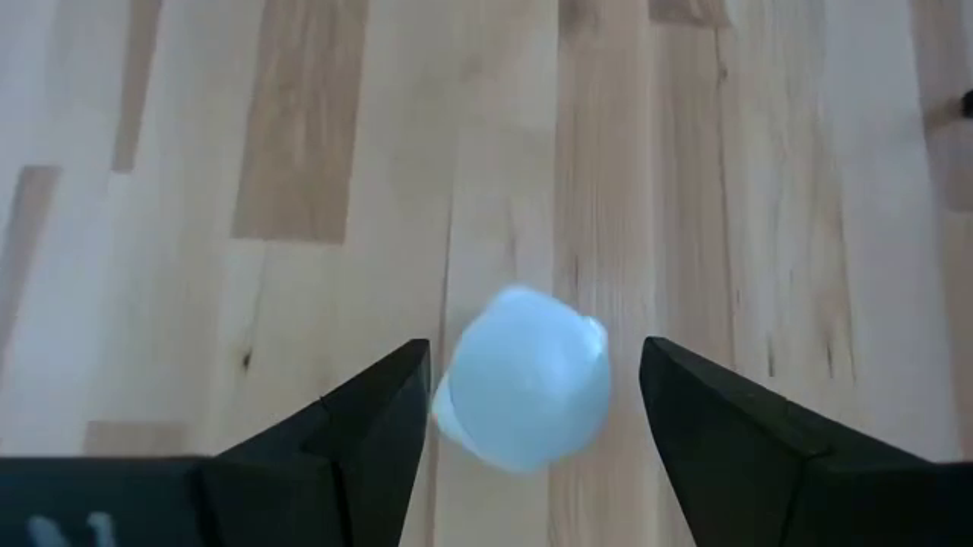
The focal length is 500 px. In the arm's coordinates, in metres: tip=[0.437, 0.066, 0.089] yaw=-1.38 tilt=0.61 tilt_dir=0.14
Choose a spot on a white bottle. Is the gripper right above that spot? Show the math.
White bottle: pixel (522, 400)
Going straight down, the gripper lands at: (535, 365)
Error right in the picture ≈ -0.004 m
Error up in the picture ≈ -0.008 m
Picture right, in the arm's axes = (cos(yaw), sin(yaw)) = (cos(-1.38), sin(-1.38)) = (0.190, -0.982)
Picture up, in the arm's axes = (-sin(yaw), cos(yaw)) = (0.982, 0.190)
Move = error right × picture right + error up × picture up = -0.004 × (0.190, -0.982) + (-0.008) × (0.982, 0.190) = (-0.009, 0.002) m
New position = tip + move = (0.437, 0.066) + (-0.009, 0.002) = (0.428, 0.068) m
Length of the move = √((-0.009)² + 0.002²) = 0.009 m
Lined up (within 0.02 m)? 0.009 < 0.02, so yes
